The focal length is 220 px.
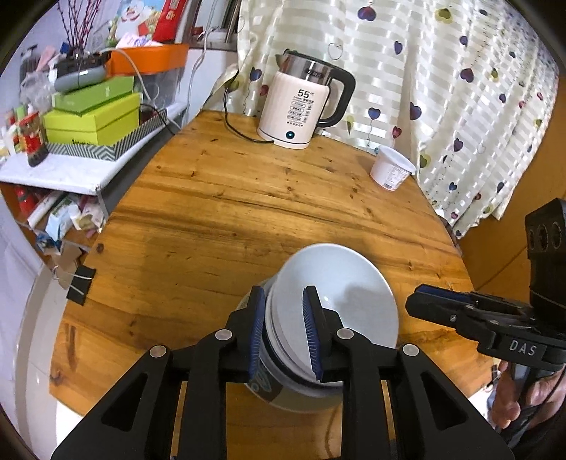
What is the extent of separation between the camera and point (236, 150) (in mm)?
436

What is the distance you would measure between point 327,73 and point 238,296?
499 millimetres

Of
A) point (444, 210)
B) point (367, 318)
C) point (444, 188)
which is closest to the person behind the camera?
point (367, 318)

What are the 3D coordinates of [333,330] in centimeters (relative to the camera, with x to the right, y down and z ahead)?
(2.1, 3.8, 8.2)

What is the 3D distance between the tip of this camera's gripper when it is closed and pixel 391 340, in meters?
0.105

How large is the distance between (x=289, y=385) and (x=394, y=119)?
82.6 centimetres

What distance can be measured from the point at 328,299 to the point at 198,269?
0.154 m

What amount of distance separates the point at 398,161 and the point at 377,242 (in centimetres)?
25.1

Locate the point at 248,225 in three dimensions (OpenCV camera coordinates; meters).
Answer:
(-0.047, -0.016, 0.310)

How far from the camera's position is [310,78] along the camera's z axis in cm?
39.1

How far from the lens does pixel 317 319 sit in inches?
3.45

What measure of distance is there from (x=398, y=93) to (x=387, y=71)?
0.292 ft

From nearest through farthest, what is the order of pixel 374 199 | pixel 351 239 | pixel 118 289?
pixel 118 289 < pixel 351 239 < pixel 374 199

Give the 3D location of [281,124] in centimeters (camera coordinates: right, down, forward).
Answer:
(0.0, -26.6, 46.6)

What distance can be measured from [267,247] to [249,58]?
1.869ft

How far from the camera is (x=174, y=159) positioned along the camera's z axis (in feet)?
1.200

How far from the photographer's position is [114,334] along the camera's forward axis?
16.2cm

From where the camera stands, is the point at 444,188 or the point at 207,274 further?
the point at 444,188

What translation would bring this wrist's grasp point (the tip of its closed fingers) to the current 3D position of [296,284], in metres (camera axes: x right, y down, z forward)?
(0.012, 0.000, 0.027)

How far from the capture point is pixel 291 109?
1.425 feet

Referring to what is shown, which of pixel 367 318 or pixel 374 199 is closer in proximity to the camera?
pixel 367 318

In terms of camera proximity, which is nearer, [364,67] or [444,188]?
[364,67]

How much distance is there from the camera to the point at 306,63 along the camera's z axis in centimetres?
35.8

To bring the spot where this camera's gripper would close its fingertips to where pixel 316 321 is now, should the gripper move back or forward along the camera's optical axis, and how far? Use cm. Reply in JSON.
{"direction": "back", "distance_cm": 4.4}

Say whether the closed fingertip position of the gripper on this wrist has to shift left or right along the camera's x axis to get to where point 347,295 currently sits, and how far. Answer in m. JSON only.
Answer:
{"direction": "right", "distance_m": 0.059}

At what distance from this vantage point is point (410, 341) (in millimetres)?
253

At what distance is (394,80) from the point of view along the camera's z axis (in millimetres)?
509
